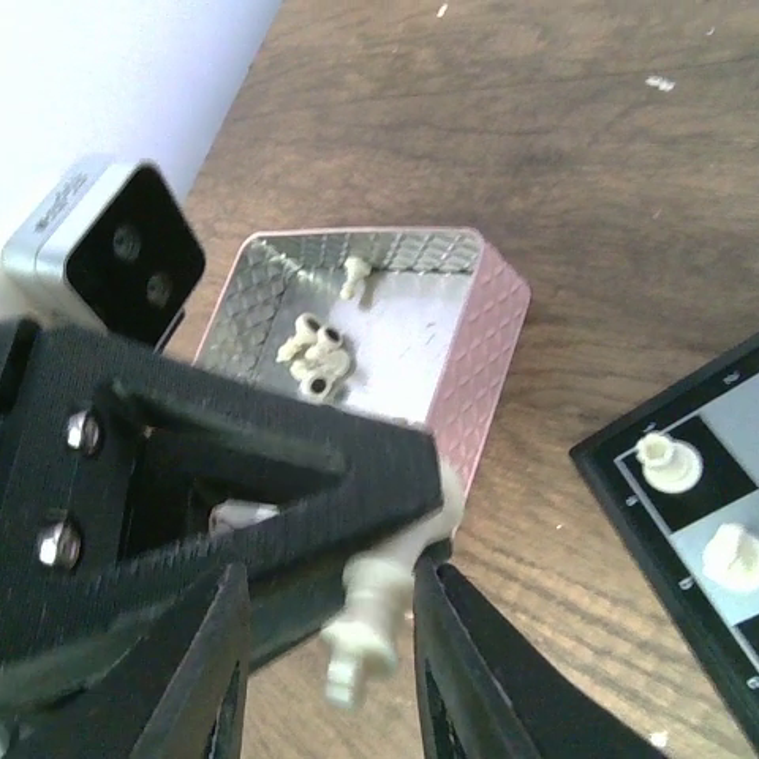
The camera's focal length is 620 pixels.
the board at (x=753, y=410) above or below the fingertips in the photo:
Above
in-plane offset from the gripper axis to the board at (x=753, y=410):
Right: 0.144 m / down: 0.026 m
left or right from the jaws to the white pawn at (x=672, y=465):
Right
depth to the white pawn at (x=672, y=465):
0.208 m
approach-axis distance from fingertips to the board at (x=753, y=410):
0.114 m
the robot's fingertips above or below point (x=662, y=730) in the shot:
Above
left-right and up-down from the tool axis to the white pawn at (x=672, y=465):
Right: 0.117 m / down: 0.043 m
